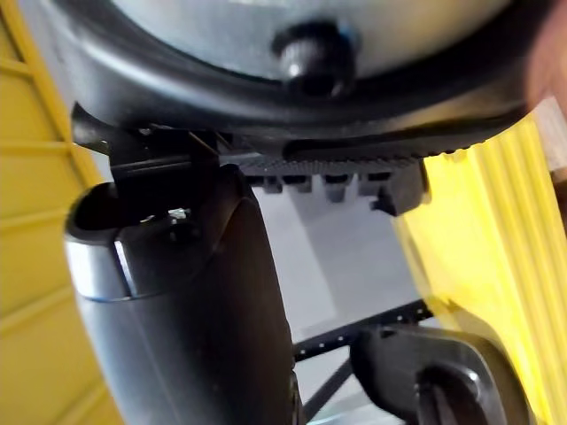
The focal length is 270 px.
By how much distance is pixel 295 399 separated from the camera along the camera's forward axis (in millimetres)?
92

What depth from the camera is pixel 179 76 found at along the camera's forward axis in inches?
2.02

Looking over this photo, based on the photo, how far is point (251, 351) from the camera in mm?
69

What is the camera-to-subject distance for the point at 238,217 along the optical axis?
70mm

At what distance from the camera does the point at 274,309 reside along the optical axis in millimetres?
83

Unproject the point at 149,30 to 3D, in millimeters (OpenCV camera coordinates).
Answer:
(-25, -33, 47)

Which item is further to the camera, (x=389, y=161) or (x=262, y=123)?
(x=389, y=161)

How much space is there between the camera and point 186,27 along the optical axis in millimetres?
46

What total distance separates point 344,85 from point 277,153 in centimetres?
2.7

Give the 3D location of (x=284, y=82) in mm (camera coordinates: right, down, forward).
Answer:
(-1, -25, 51)

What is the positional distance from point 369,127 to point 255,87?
2.5 cm

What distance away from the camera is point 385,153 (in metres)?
0.074

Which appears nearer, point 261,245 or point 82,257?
point 82,257

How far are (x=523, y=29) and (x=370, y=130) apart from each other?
0.097ft

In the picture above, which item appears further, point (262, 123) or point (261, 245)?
point (261, 245)

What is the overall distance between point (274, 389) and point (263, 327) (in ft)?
0.064

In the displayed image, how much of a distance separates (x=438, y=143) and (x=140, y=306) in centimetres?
7.9

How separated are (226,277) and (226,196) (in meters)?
0.020

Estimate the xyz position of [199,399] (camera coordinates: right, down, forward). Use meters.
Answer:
(-0.020, 0.042, 0.061)

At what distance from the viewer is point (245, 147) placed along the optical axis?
73 millimetres

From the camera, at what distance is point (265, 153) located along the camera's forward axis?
7.3 centimetres
